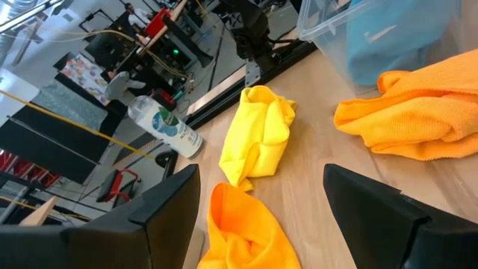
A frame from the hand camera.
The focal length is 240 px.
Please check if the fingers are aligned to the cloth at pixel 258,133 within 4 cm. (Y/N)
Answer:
N
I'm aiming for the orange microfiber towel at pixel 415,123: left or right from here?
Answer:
right
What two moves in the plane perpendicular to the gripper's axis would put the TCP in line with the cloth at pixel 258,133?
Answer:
right by 2.0 cm, down by 9.0 cm
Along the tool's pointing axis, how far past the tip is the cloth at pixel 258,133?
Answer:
32.3 cm
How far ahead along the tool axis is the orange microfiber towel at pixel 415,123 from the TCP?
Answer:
14.5 cm
